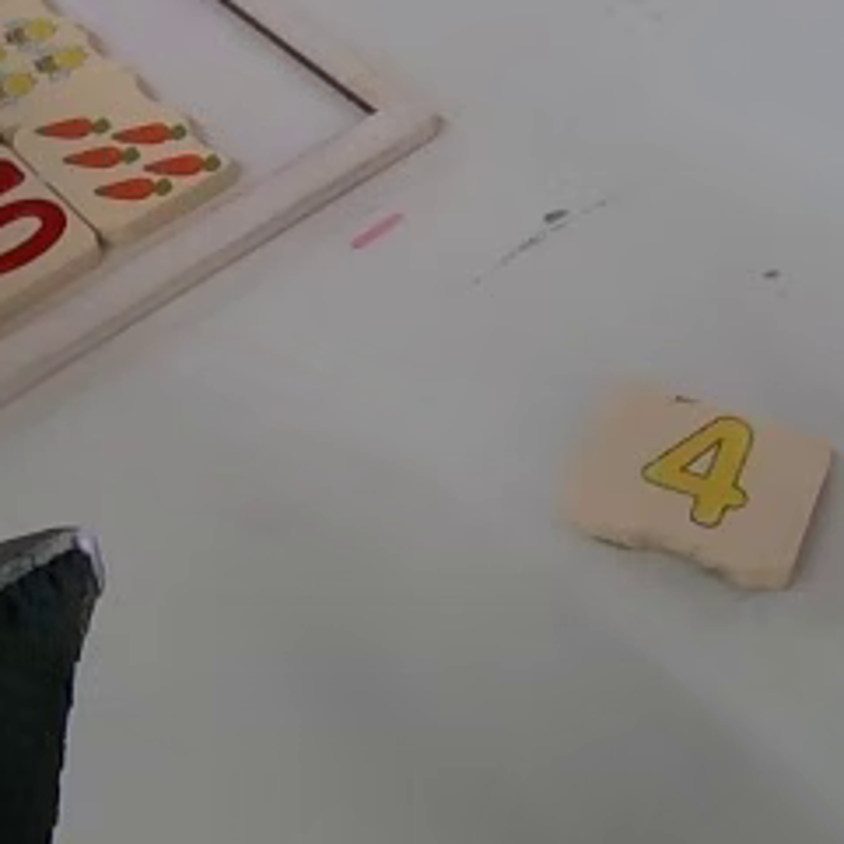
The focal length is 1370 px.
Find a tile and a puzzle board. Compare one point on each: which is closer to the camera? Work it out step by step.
Tile: at (674, 474), depth ~ 20.5 cm
Puzzle board: at (145, 117), depth ~ 25.2 cm
Depths: 20.5 < 25.2
Answer: tile
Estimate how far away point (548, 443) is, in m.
0.211
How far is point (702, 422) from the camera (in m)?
0.211
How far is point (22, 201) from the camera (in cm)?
24.1
